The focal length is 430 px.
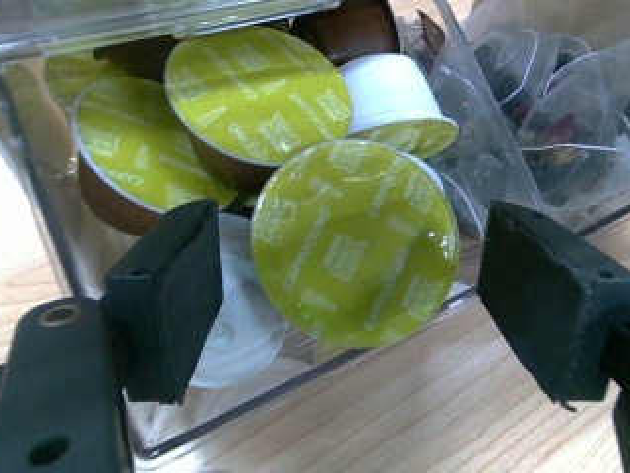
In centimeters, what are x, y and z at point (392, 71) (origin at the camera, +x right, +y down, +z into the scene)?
(2.5, -5.4, 13.9)

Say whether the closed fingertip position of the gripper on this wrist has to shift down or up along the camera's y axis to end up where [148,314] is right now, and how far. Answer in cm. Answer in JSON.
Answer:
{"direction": "down", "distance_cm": 1.7}

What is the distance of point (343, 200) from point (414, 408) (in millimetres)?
107

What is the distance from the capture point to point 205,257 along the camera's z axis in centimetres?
9.2

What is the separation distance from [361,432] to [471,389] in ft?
0.17

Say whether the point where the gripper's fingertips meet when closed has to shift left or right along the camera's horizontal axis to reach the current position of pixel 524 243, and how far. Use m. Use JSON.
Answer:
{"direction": "right", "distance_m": 0.036}

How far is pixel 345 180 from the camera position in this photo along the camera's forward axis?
0.360 ft

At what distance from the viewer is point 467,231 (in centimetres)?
16.7

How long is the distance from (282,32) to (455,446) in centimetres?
16.2

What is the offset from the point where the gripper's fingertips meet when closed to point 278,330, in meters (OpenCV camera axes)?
(-0.017, 0.030, 0.008)

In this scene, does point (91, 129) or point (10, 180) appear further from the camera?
point (10, 180)

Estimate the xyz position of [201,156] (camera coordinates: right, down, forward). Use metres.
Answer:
(-0.032, -0.023, 0.123)

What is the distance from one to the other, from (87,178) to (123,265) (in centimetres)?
5.9

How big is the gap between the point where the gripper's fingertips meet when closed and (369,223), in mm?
7

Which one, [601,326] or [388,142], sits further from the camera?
[388,142]

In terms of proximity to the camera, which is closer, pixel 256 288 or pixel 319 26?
pixel 256 288

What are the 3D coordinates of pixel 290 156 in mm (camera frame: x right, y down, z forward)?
(-6, -21, 114)

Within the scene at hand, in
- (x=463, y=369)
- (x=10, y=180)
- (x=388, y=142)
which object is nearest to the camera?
(x=388, y=142)

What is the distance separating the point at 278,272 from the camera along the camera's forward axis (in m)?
0.10

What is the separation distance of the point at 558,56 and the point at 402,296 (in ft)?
0.54

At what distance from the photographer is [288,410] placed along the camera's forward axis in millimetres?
169

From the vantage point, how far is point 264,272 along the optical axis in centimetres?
10.4

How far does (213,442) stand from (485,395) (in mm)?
111

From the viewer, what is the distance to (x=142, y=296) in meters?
0.07

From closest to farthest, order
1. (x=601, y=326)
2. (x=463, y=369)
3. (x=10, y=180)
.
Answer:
(x=601, y=326)
(x=463, y=369)
(x=10, y=180)

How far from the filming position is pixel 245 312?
0.368 feet

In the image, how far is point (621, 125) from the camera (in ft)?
0.61
